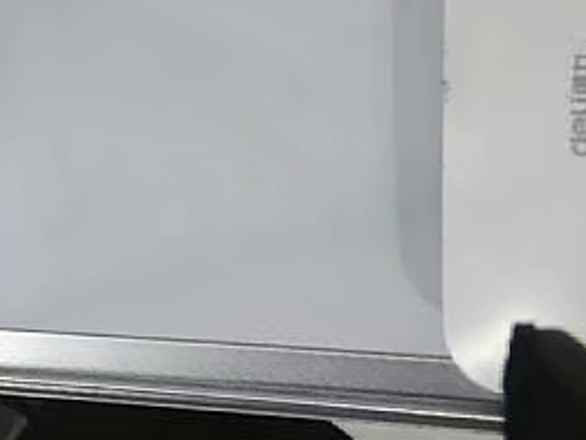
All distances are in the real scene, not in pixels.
> What's the distance between the spot at (86, 16) and the spot at (582, 120)?
14.6 cm
> What's the camera depth reading for the spot at (95, 248)?
32.0 cm
> The spot at (582, 120) — depth?
25.0 cm
